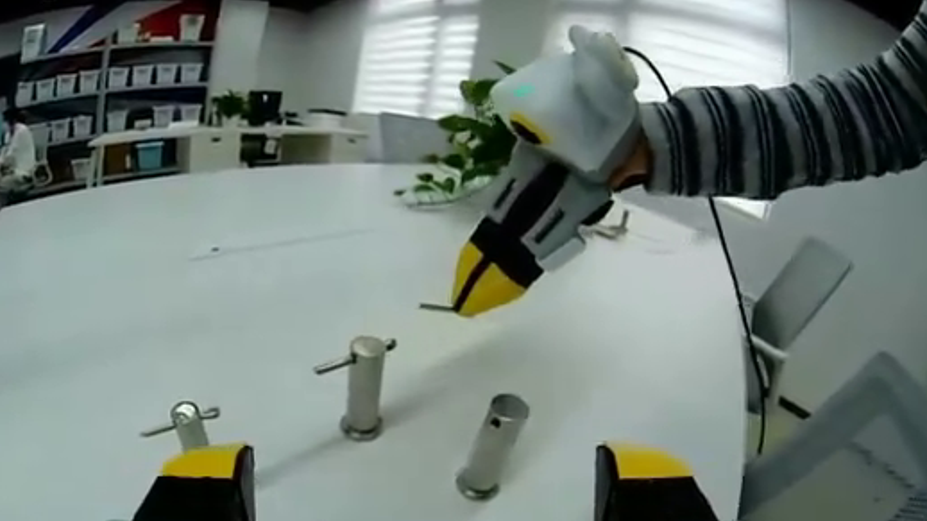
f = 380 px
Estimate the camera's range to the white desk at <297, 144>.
approx. 328.6 cm
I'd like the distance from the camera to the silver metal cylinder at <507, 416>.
approx. 16.4 cm
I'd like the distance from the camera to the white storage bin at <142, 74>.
approx. 310.1 cm
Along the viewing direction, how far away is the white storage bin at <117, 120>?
approx. 311.4 cm
